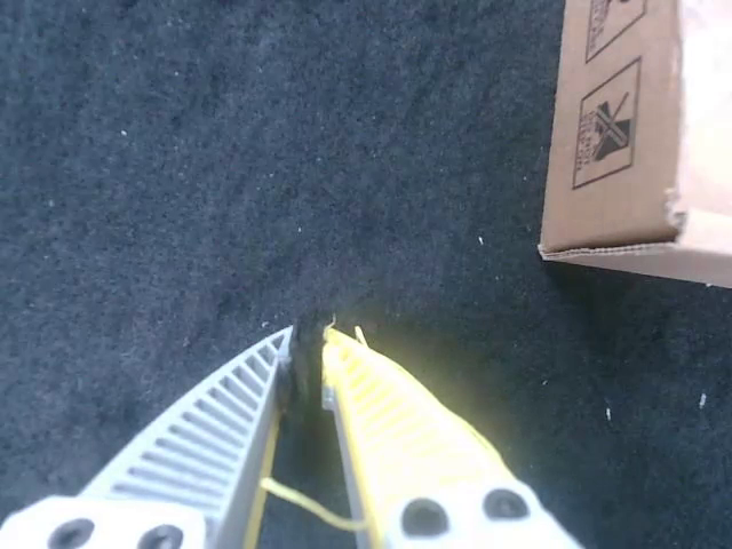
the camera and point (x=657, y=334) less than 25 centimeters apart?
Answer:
yes
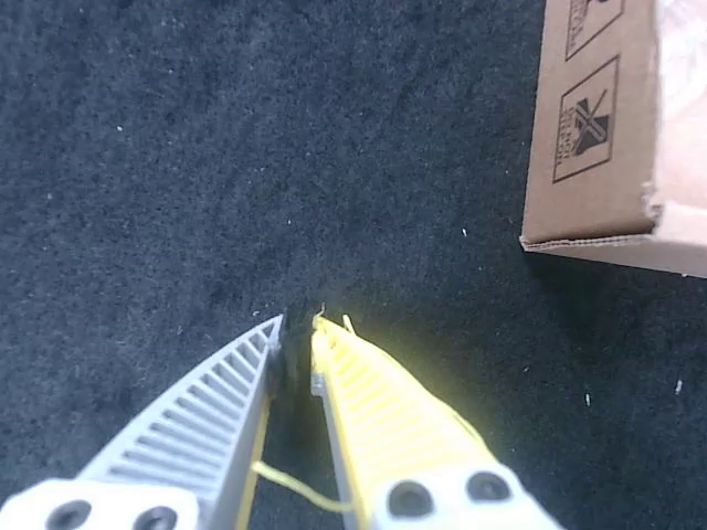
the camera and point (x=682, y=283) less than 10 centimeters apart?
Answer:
no
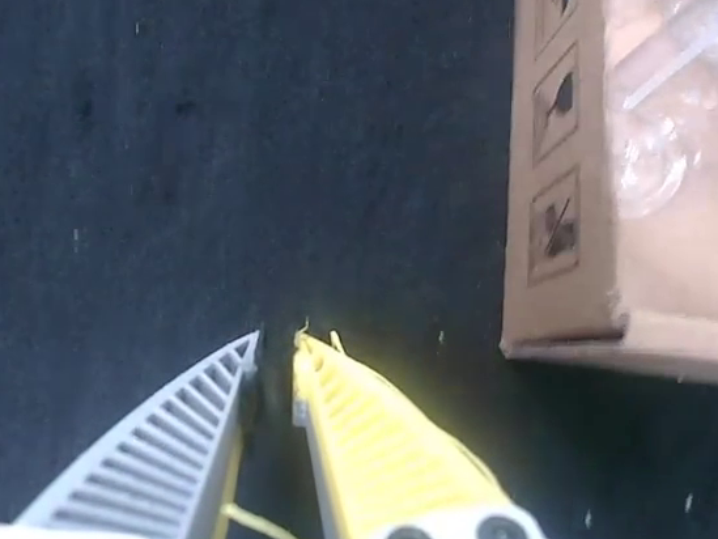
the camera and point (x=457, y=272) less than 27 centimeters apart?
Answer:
yes
